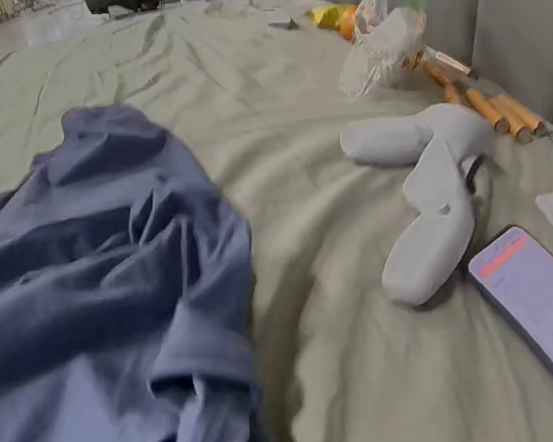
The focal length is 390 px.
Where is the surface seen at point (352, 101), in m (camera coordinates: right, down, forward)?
(0.086, -0.130, 0.420)

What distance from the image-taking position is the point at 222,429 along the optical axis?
0.146 meters

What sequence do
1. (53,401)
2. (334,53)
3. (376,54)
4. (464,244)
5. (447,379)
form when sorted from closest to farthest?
(53,401), (447,379), (464,244), (376,54), (334,53)

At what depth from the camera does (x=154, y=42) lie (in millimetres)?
635

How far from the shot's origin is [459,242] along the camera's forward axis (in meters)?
0.237

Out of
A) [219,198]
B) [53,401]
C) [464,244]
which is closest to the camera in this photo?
[53,401]

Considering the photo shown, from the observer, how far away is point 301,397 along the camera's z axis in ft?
0.569

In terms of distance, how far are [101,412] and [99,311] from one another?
6.0 centimetres

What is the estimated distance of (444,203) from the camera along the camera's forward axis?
0.248 m

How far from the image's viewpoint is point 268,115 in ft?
1.268

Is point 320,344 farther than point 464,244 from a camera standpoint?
No

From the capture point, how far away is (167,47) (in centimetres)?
59.8

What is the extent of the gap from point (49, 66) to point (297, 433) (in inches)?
27.64

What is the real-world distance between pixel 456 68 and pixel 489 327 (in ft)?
1.495

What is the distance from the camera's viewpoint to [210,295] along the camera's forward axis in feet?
0.665

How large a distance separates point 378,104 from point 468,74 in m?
0.223

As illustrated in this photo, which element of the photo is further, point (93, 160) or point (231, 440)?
point (93, 160)

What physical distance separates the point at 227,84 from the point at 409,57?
0.698 ft

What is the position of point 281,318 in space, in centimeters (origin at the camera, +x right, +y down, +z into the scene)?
(0.4, 5.2, 20.8)

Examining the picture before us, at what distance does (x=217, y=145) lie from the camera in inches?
13.39

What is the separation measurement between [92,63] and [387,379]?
621mm

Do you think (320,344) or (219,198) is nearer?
(320,344)

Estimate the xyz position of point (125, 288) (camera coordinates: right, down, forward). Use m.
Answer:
(-0.086, 0.038, 0.209)
